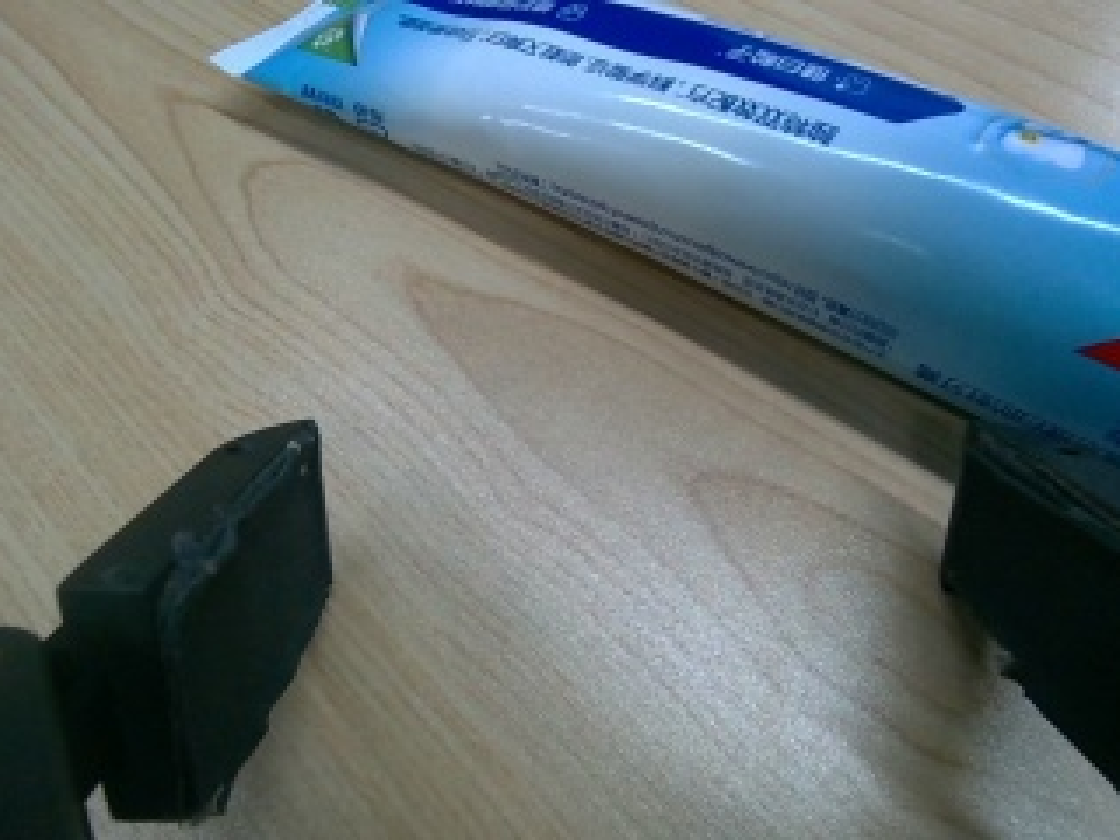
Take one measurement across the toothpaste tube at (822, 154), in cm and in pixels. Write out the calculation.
True span ≈ 3.5 cm
Edge pixels: (760, 307), (858, 67)
Apparent span = sqrt((858 - 760)^2 + (307 - 67)^2) = 259 px
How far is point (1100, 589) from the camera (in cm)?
6.5
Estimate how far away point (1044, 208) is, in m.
0.091
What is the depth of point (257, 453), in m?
0.080
